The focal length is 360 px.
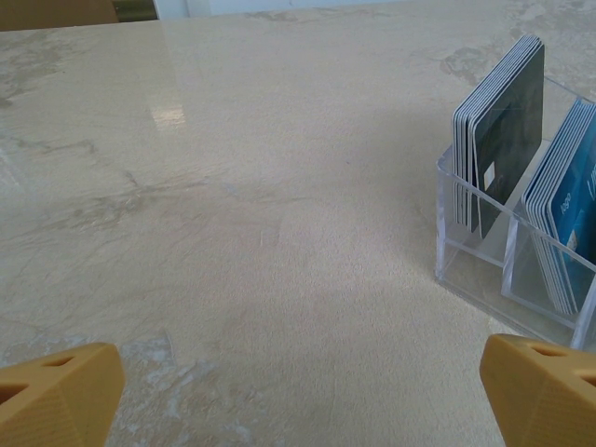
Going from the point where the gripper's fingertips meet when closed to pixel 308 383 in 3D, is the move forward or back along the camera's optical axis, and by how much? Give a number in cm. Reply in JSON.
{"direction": "forward", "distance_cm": 5.8}

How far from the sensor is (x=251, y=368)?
0.156 meters

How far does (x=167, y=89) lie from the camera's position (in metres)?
0.291

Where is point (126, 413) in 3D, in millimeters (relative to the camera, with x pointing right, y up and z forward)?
(-68, -77, 144)

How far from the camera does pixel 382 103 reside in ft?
0.911

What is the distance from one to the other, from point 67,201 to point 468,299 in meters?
0.230

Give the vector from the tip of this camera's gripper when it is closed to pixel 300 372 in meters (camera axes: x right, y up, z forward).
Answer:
(0.002, -0.031, 0.061)

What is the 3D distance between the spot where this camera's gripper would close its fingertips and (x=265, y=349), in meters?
0.072

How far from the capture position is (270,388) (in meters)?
0.150

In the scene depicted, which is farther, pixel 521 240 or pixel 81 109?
pixel 81 109

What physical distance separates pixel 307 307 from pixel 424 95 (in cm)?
20.3

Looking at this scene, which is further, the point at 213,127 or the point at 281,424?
the point at 213,127

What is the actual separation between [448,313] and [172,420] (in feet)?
0.426

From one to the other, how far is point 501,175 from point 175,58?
28.6 centimetres

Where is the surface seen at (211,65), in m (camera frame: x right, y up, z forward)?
(-0.072, 0.135, 0.315)

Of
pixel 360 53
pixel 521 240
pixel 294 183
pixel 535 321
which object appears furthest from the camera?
pixel 360 53

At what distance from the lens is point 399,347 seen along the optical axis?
0.161 meters

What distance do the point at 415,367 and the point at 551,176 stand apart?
9.5 centimetres

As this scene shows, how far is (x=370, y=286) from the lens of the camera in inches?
7.10

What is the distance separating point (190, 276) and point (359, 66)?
9.21 inches

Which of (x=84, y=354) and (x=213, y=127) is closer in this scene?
(x=84, y=354)

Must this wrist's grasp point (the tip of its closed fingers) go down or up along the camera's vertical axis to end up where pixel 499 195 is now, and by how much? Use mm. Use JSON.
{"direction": "up", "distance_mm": 46}

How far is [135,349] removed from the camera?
161mm

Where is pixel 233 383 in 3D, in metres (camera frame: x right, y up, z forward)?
(-0.026, -0.068, 0.152)

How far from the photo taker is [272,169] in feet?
0.761

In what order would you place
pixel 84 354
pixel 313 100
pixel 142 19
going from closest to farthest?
pixel 84 354
pixel 313 100
pixel 142 19

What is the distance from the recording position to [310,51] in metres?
0.330
